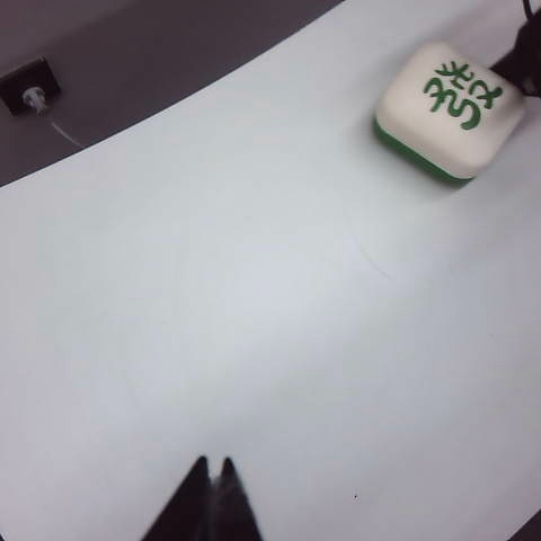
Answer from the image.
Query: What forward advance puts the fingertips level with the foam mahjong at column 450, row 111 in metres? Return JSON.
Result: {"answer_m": 0.365}
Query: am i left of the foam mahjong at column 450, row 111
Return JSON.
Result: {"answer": true}
